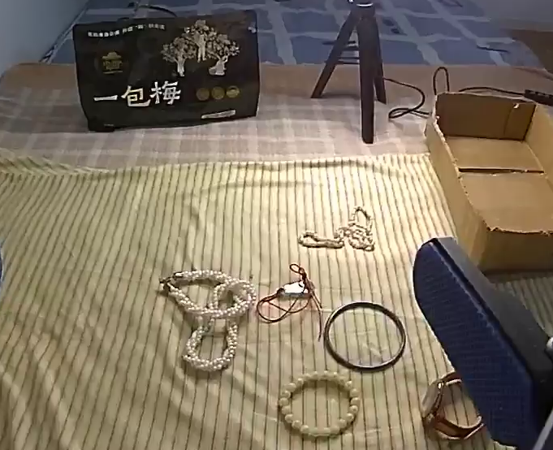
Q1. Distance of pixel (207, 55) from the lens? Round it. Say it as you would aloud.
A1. twenty-four inches

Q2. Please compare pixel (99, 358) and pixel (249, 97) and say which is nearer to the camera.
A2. pixel (99, 358)

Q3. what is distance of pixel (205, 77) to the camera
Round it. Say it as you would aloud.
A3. twenty-four inches

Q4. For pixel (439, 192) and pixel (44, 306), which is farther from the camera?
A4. pixel (439, 192)

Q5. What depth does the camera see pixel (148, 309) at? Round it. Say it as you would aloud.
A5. seventeen inches

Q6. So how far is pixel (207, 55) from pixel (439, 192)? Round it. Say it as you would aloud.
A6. thirteen inches

